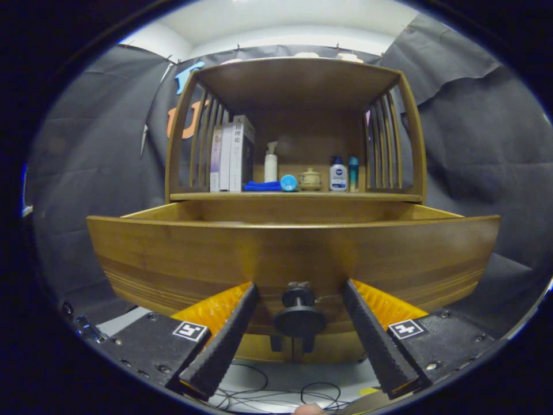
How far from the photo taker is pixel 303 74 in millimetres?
380

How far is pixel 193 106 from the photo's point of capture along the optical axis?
3.041ft

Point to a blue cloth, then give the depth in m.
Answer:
(262,186), 0.543 m

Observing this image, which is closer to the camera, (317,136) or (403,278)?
(403,278)

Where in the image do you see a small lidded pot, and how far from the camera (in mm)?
(310, 179), 590 mm

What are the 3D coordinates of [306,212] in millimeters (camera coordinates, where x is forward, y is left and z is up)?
(356, -57, -12)

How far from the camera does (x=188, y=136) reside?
93.7 cm

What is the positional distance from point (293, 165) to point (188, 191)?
0.394m

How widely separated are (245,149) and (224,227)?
1.651 feet

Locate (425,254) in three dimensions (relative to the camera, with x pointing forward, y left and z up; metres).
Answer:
(0.123, -0.133, -0.050)

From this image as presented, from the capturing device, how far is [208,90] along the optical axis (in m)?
0.439

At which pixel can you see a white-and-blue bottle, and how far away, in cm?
[338,175], 61.8 cm

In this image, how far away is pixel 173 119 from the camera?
0.334m

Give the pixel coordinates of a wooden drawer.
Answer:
[295, 254]

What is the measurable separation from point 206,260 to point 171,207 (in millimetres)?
239

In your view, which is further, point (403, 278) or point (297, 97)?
point (297, 97)

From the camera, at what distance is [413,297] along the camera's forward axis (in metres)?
0.132

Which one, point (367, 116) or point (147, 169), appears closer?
point (367, 116)

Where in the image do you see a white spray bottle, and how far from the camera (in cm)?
(271, 162), 63.7 cm

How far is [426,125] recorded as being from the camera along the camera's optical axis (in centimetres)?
66.6

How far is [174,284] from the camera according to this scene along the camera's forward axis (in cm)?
14.7

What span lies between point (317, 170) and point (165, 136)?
0.986 metres
